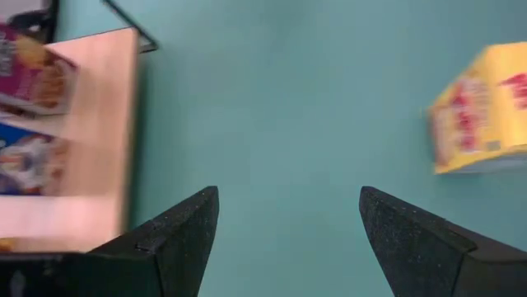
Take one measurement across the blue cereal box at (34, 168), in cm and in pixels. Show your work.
Physical size: about 7.0 cm
Opposite edges: (34, 131), (34, 195)
Size in the image = 195 - 131 = 64 px
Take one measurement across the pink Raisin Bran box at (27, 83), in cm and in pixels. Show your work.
Physical size: about 7.8 cm
Opposite edges: (20, 108), (41, 44)
Size in the image = sqrt((41 - 20)^2 + (108 - 44)^2) = 67 px
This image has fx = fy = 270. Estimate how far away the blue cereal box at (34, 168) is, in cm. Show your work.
Distance = focal length * physical size / size in the image = 270 * 7.0 / 64 = 29.5 cm
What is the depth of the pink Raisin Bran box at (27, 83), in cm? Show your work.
Distance = focal length * physical size / size in the image = 270 * 7.8 / 67 = 31.4 cm
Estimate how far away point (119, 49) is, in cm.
34.3
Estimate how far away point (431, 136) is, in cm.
27.5
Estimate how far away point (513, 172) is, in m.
0.251
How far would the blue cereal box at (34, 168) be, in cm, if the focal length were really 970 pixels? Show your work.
Distance = focal length * physical size / size in the image = 970 * 7.0 / 64 = 106.1 cm
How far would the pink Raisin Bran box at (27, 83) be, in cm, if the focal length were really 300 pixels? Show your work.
Distance = focal length * physical size / size in the image = 300 * 7.8 / 67 = 34.9 cm
